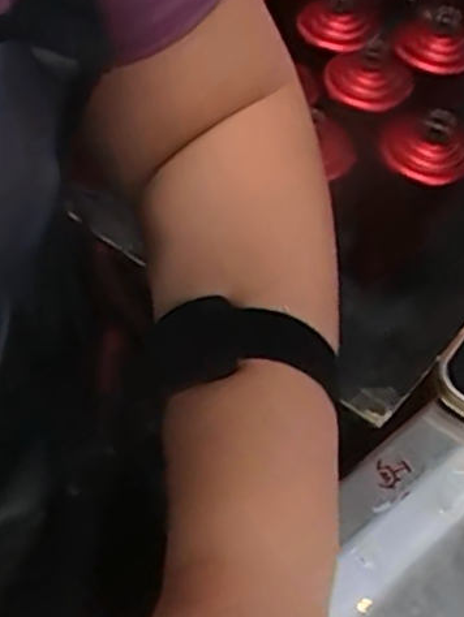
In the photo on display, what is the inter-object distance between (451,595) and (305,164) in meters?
0.175

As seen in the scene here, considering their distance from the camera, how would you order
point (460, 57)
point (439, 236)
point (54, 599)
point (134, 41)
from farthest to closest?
point (439, 236), point (460, 57), point (54, 599), point (134, 41)

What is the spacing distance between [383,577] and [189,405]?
92 mm

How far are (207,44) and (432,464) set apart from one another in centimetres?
18.7

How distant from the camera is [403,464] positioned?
0.272 meters

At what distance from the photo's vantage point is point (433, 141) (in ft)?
2.116

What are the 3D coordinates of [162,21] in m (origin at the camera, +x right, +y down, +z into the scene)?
(-0.025, -0.099, 0.269)

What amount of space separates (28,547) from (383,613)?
0.477ft

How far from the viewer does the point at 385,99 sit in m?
0.665

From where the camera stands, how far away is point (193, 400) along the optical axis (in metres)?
0.243

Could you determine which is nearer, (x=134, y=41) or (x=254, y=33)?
(x=134, y=41)

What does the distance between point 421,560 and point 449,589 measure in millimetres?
13

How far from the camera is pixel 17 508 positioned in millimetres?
295

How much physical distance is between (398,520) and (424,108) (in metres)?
0.468

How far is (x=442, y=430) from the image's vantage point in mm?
298

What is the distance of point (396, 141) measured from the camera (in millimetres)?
637

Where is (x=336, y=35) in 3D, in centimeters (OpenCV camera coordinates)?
(9.7, -25.3, 73.3)

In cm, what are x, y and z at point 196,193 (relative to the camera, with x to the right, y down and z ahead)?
(-1.4, -4.4, 29.7)

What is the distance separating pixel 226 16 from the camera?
0.311 meters

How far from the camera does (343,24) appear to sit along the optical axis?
0.726m

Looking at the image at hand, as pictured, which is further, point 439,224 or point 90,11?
point 439,224

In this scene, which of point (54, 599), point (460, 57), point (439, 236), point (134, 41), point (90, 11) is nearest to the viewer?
point (90, 11)

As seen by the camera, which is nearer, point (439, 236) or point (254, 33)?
point (254, 33)
